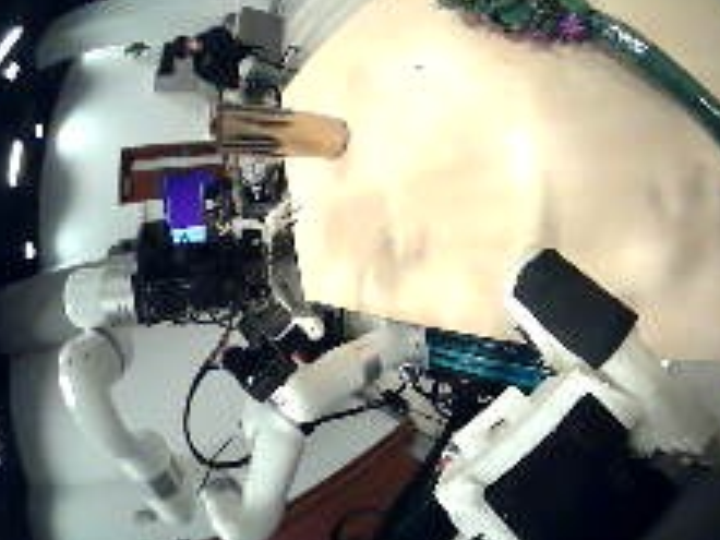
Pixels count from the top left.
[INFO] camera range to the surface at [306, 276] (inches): 35.4
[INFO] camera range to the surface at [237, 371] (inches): 10.5
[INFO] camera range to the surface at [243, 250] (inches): 11.1
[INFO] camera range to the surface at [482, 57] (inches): 11.2
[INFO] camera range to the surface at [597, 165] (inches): 8.2
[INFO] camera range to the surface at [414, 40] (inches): 14.6
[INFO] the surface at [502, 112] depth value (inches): 11.5
